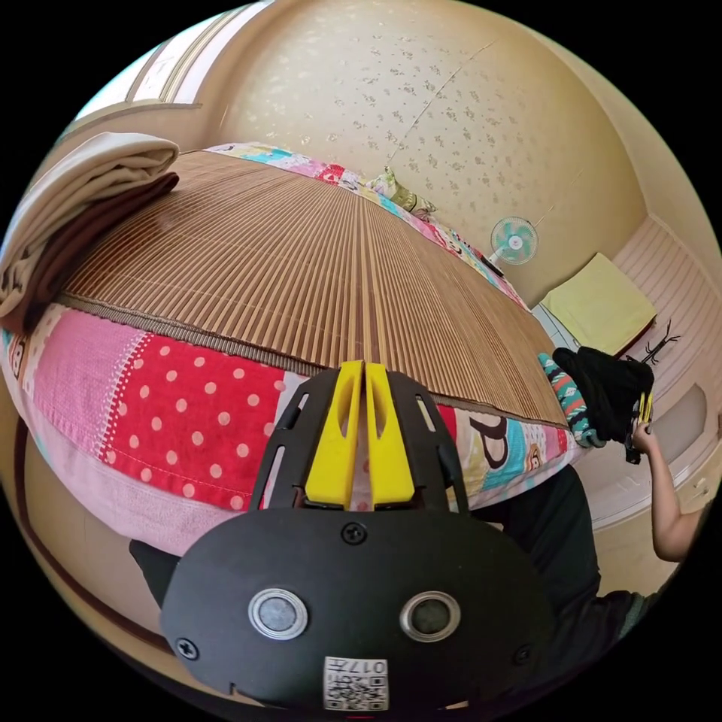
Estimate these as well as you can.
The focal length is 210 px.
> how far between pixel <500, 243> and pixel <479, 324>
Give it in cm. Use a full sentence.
Between pixel <500, 243> and pixel <479, 324>, the distance is 157.9 centimeters.
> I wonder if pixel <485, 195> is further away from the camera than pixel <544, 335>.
Yes.
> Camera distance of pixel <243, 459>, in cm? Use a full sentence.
Pixel <243, 459> has a depth from the camera of 11.9 centimeters.
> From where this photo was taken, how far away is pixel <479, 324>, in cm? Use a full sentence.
The distance from the camera to pixel <479, 324> comes out to 49.7 centimeters.
